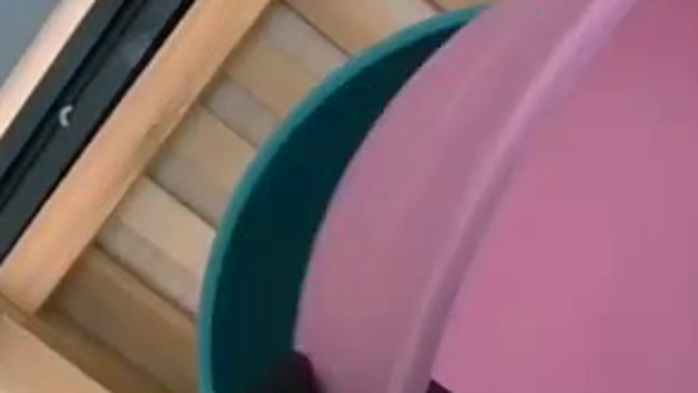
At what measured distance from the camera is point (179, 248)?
0.752ft

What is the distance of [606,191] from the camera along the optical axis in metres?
0.151

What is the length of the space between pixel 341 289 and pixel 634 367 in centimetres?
9.1

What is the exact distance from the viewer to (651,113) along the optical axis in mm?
146

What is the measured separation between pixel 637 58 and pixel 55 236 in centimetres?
15.5

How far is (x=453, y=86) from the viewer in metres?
0.094

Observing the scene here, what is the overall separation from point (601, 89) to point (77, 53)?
0.457 ft

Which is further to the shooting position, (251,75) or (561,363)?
(251,75)

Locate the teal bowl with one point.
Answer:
(270, 225)

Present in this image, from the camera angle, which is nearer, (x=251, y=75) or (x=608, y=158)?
(x=608, y=158)

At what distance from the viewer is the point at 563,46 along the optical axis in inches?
3.03

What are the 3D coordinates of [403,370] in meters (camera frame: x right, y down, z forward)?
(0.005, 0.018, 0.077)

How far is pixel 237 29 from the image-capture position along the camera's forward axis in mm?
213

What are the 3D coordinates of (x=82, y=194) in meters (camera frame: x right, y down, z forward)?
(-0.076, -0.001, 0.212)

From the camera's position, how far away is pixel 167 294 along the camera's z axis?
231 millimetres

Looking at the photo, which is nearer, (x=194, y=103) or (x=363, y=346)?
(x=363, y=346)

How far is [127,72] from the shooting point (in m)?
0.212

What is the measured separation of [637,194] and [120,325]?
153mm
